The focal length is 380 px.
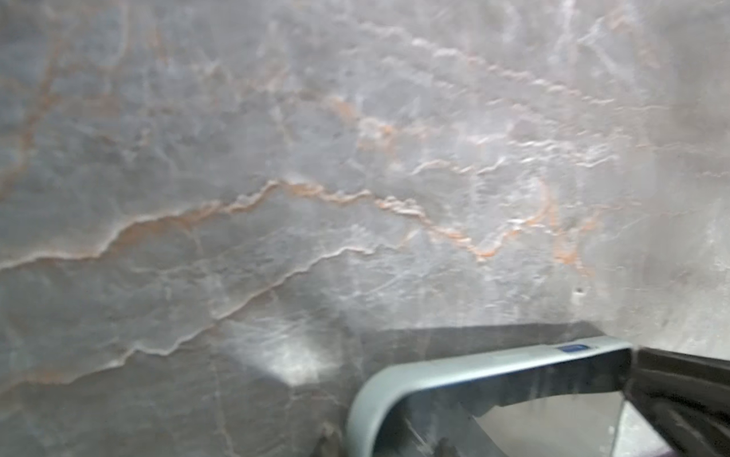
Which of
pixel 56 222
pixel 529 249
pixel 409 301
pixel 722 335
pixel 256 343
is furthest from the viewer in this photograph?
pixel 722 335

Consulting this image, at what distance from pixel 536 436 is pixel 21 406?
5.62 inches

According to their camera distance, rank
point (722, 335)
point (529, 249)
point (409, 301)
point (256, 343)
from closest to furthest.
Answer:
point (256, 343) < point (409, 301) < point (529, 249) < point (722, 335)

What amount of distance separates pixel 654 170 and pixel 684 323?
110mm

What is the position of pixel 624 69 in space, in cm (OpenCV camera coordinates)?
(10.3, -5.8, 14.6)

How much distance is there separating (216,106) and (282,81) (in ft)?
0.05

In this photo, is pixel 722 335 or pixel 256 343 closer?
pixel 256 343

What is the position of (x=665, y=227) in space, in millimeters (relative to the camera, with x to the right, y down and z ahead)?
(154, -1, 187)

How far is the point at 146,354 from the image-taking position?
0.253 ft

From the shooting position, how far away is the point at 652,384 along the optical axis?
153 mm

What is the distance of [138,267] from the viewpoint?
0.244 ft

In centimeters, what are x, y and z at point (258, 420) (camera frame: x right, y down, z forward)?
(-2.5, 4.2, 9.1)

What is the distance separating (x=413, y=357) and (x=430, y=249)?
0.03m

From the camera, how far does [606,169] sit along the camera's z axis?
0.493 feet

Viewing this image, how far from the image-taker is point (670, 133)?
0.17 meters

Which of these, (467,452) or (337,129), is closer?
(337,129)

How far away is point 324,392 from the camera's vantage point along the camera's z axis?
0.325 ft

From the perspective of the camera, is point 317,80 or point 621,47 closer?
point 317,80

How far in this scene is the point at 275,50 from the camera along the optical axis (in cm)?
8.1

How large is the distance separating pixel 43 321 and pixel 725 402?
20.2cm

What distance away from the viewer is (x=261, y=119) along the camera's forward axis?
0.08 meters

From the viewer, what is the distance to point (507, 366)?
117 millimetres
